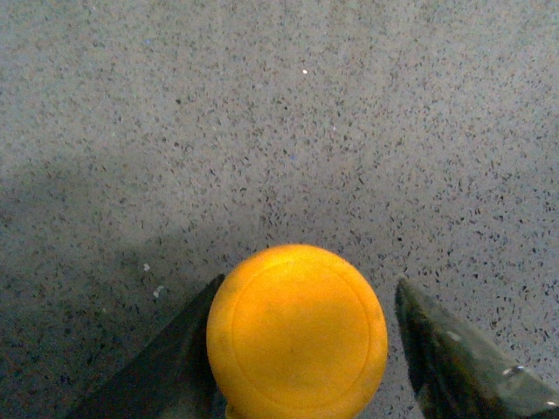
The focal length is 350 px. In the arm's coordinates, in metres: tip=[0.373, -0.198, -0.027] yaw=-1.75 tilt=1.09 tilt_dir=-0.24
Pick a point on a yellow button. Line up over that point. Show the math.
Yellow button: pixel (297, 332)
Spot straight below the gripper: (309, 287)
Offset right in the image ~ -0.008 m
Offset up in the image ~ -0.018 m
Image right, in the arm's axes = (cos(yaw), sin(yaw)) = (cos(-1.75), sin(-1.75)) = (-0.178, -0.984)
Image up, in the arm's axes = (-sin(yaw), cos(yaw)) = (0.984, -0.178)
Move = offset right * image right + offset up * image up = -0.008 * (-0.178, -0.984) + (-0.018) * (0.984, -0.178) = (-0.016, 0.011) m
Goal = tip + move = (0.373, -0.198) + (-0.016, 0.011) = (0.357, -0.187) m
Length of the move = sqrt((-0.016)**2 + 0.011**2) = 0.019 m
Lined up to begin with (within 0.02 m)? 0.019 < 0.02, so yes
